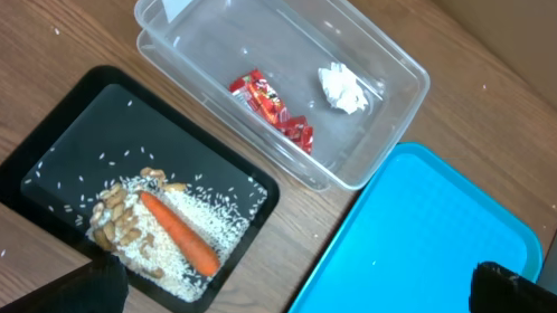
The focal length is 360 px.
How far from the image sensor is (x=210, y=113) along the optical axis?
1.581ft

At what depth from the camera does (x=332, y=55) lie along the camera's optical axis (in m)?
0.522

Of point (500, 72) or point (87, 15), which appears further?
point (500, 72)

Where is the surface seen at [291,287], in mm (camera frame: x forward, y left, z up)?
(475, -17, -170)

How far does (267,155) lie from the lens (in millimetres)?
489

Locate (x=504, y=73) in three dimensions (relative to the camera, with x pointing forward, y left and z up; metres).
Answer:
(0.591, -0.387, 0.142)

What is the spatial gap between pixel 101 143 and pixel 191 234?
0.155 meters

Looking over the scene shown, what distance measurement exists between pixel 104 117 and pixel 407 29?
461 millimetres

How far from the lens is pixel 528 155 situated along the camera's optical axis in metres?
0.577

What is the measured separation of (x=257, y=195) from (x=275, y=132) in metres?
0.114

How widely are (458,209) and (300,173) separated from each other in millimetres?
253

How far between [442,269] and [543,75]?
36.1cm

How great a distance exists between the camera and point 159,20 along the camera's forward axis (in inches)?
16.94

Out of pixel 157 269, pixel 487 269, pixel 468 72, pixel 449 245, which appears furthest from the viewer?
pixel 468 72

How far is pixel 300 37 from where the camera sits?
517 mm

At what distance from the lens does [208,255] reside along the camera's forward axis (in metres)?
0.441

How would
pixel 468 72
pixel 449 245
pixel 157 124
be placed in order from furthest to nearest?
pixel 468 72 > pixel 449 245 > pixel 157 124

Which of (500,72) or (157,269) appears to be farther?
(500,72)

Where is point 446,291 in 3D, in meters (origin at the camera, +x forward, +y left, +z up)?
(0.512, -0.243, -0.194)

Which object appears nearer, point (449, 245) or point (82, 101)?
point (82, 101)

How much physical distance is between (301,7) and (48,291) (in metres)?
0.478

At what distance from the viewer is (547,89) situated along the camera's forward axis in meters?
0.583

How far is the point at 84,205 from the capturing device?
43.8cm
